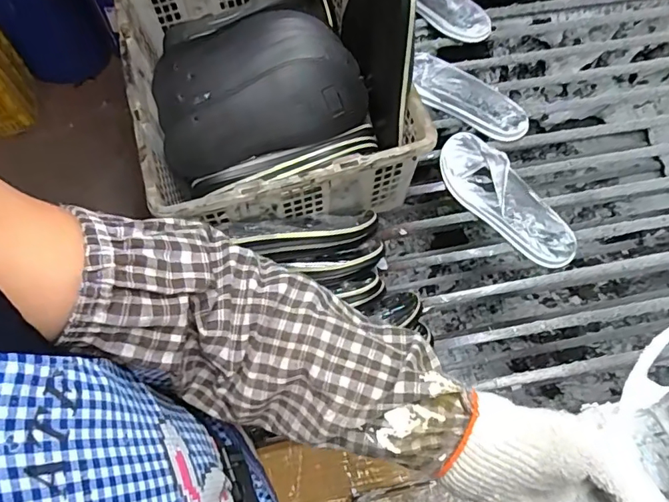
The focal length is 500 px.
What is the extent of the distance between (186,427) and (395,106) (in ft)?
1.600

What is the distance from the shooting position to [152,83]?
730 mm

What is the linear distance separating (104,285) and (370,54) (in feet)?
1.844

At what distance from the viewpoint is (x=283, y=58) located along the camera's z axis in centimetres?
65.1

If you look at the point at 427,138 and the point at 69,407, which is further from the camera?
the point at 427,138

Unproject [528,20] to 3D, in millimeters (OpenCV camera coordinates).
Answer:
(407, -482, 1037)

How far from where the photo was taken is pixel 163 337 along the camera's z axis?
300 millimetres

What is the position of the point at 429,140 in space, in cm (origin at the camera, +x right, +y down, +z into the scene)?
(11.5, -13.4, 60.0)

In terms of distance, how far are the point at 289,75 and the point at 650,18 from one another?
88.6 cm

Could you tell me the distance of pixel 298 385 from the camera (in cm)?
35.7

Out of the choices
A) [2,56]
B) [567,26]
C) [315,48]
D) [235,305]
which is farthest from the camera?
[2,56]

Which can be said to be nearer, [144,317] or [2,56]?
[144,317]

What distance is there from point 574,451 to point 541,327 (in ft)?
1.390

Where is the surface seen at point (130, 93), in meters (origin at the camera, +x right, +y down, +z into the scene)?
(-0.271, -0.209, 0.658)

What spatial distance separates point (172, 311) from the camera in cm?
29.7

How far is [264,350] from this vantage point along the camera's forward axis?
0.355 m

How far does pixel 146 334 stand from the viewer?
0.292 meters

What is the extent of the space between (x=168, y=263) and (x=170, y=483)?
0.130 metres

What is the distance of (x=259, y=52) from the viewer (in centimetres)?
66.5

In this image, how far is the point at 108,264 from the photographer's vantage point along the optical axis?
269mm

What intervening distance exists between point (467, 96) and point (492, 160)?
14.7 centimetres

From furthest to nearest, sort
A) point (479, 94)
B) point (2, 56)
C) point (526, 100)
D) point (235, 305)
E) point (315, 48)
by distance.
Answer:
point (2, 56)
point (526, 100)
point (479, 94)
point (315, 48)
point (235, 305)

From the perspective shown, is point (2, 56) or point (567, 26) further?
point (2, 56)
